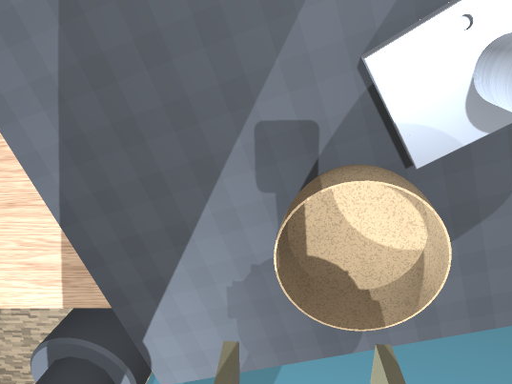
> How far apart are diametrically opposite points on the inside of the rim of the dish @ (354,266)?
Approximately 93mm.
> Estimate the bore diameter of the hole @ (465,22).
Approximately 7mm.
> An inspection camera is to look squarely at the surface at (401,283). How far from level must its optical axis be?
Approximately 10°.
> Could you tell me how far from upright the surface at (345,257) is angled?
Approximately 90°.
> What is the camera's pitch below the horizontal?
Approximately 66°.
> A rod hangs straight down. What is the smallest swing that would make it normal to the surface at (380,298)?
Approximately 83°.
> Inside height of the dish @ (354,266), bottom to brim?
Approximately 36mm.
